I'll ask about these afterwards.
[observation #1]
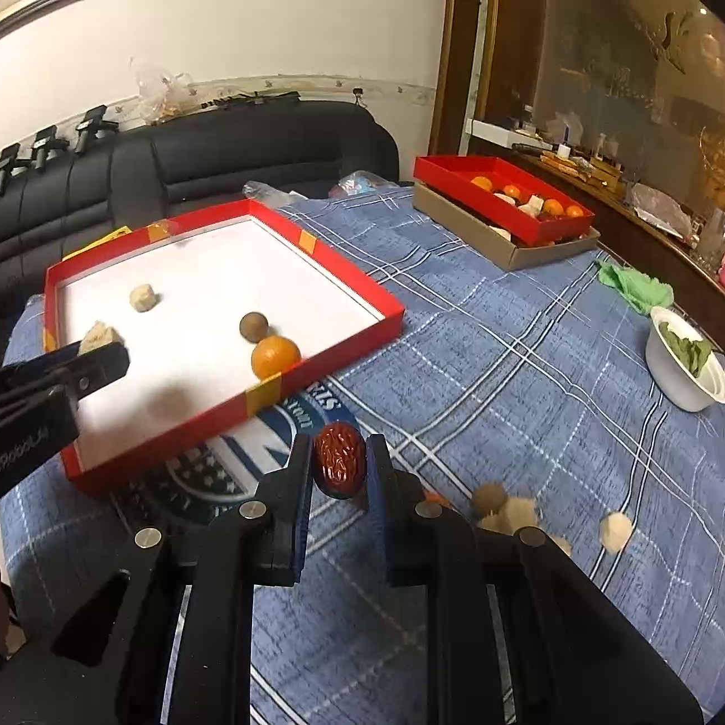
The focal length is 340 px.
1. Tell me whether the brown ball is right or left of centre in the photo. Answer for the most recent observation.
left
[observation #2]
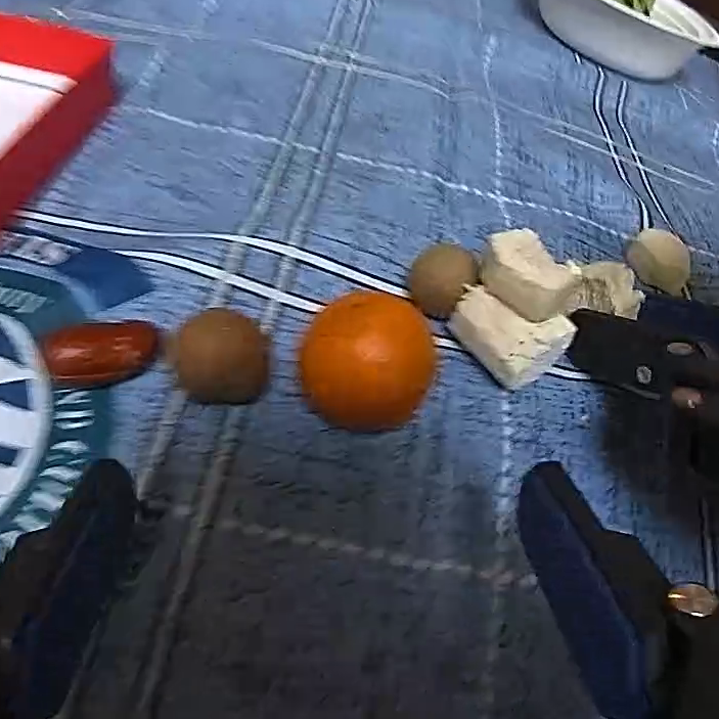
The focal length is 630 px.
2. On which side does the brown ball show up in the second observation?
left
